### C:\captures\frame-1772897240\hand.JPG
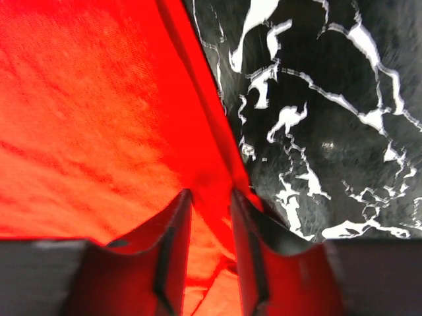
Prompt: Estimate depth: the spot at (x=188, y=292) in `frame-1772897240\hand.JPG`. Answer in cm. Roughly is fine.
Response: The distance from the camera to the spot at (x=188, y=292) in `frame-1772897240\hand.JPG` is 21 cm.

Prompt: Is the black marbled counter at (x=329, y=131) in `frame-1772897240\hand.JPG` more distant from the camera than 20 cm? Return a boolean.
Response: False

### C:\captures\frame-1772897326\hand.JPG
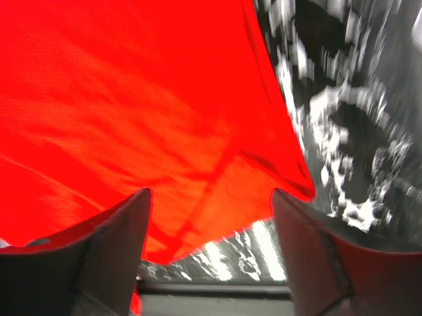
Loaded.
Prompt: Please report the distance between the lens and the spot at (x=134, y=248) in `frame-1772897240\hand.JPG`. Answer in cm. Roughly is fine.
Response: The spot at (x=134, y=248) in `frame-1772897240\hand.JPG` lies at roughly 7 cm from the camera.

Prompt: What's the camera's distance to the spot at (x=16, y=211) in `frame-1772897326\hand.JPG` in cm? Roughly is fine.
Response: From where the picture was taken, the spot at (x=16, y=211) in `frame-1772897326\hand.JPG` is about 42 cm away.

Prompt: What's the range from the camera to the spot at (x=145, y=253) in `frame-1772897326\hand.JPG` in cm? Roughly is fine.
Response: Along the camera's viewing axis, the spot at (x=145, y=253) in `frame-1772897326\hand.JPG` is 37 cm out.

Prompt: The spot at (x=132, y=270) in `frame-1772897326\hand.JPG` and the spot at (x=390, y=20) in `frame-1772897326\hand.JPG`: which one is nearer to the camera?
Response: Between the spot at (x=132, y=270) in `frame-1772897326\hand.JPG` and the spot at (x=390, y=20) in `frame-1772897326\hand.JPG`, the one closer to the camera is the spot at (x=132, y=270) in `frame-1772897326\hand.JPG`.

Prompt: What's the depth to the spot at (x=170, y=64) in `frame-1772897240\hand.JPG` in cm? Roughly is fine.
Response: The spot at (x=170, y=64) in `frame-1772897240\hand.JPG` lies at roughly 11 cm from the camera.

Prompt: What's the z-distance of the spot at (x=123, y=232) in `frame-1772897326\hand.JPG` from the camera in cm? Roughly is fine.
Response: The distance from the camera to the spot at (x=123, y=232) in `frame-1772897326\hand.JPG` is 10 cm.

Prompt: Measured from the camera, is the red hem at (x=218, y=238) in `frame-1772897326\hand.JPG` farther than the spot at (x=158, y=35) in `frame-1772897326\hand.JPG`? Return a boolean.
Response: True

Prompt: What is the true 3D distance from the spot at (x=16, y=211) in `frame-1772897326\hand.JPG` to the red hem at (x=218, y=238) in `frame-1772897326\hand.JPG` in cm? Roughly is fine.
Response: Taking depth into account, the spot at (x=16, y=211) in `frame-1772897326\hand.JPG` and the red hem at (x=218, y=238) in `frame-1772897326\hand.JPG` are 35 cm apart.

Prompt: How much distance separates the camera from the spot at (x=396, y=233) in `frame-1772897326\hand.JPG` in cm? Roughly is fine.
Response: Relative to the camera, the spot at (x=396, y=233) in `frame-1772897326\hand.JPG` sits at a depth of 24 cm.

